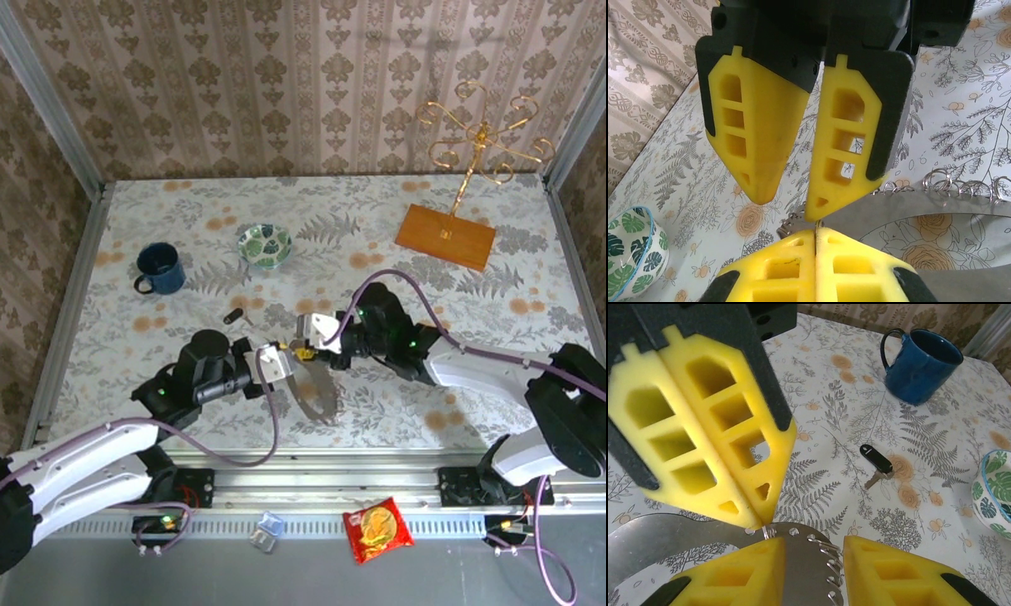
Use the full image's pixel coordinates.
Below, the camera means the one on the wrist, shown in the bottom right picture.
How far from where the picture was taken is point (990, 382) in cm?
54.8

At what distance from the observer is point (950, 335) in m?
0.640

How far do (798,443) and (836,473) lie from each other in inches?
2.24

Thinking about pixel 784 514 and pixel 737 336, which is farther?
pixel 784 514

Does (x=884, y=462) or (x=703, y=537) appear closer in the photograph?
(x=703, y=537)

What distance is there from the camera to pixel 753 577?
0.209 ft

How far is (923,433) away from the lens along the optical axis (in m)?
0.372

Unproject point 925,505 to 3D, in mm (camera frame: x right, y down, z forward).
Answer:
(136, 60, 293)

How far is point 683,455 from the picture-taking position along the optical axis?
0.235 ft

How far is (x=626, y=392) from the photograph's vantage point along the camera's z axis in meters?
0.064

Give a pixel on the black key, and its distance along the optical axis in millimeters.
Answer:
(877, 458), 310 millimeters

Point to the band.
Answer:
(809, 575)

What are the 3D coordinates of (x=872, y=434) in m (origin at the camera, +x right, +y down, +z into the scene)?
(0.084, -0.027, 0.338)

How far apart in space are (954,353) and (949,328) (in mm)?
329

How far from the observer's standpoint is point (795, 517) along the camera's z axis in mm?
240

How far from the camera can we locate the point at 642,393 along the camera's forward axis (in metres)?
0.066

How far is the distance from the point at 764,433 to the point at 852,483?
0.219 metres

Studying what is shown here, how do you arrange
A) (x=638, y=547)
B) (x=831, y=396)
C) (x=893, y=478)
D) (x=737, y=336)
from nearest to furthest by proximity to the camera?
(x=737, y=336) → (x=638, y=547) → (x=893, y=478) → (x=831, y=396)

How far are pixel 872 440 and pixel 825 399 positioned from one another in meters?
0.090
